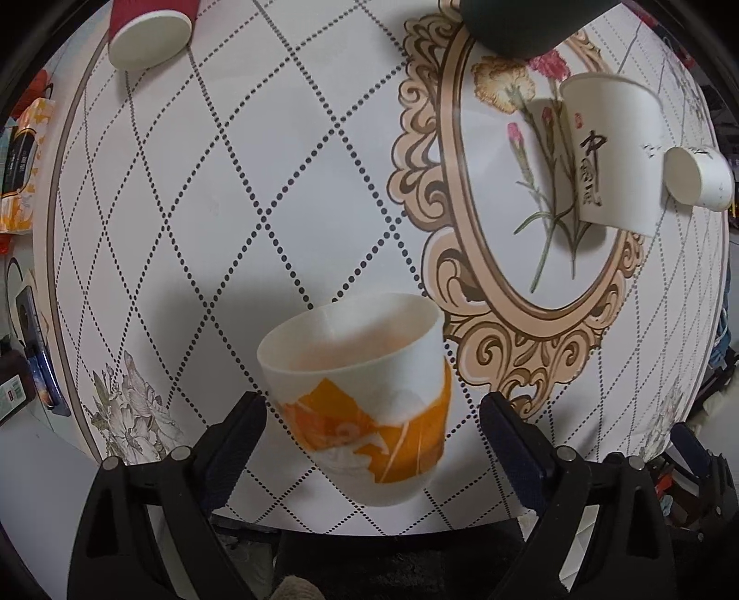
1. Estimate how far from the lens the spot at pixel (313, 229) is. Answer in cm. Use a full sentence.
In camera coordinates, the spot at pixel (313, 229) has a depth of 14 cm.
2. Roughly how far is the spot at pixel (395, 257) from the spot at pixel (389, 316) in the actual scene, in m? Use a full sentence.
From the spot at pixel (395, 257) to the spot at pixel (389, 316) it is 0.03 m.
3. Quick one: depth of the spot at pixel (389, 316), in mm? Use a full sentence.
The spot at pixel (389, 316) sits 149 mm from the camera.
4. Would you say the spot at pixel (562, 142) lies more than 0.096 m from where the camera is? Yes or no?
yes
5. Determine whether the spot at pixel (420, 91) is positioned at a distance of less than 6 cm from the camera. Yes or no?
no
